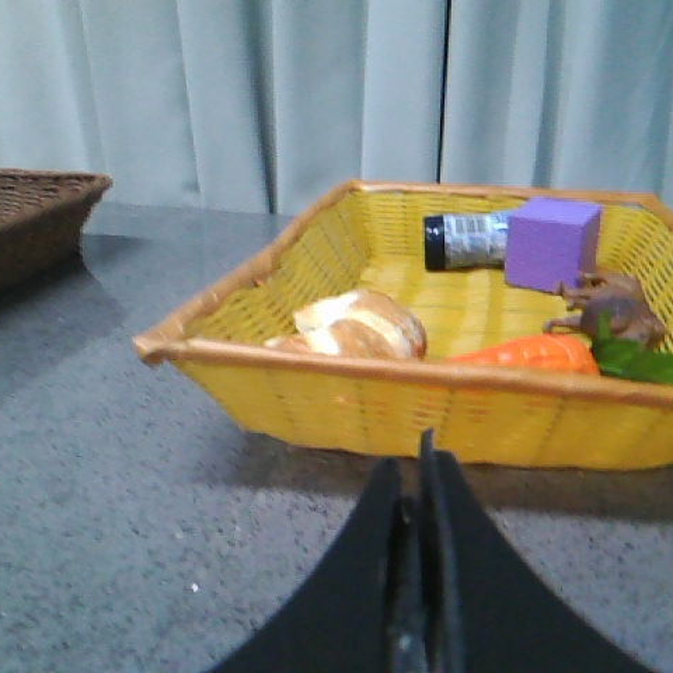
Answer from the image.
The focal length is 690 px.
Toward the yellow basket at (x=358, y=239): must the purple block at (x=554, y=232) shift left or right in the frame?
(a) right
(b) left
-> b
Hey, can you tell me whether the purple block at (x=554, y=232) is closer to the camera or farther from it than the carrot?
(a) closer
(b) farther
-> b
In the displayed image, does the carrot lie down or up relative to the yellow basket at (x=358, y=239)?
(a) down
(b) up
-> a
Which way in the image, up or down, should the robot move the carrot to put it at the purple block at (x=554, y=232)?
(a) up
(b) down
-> a
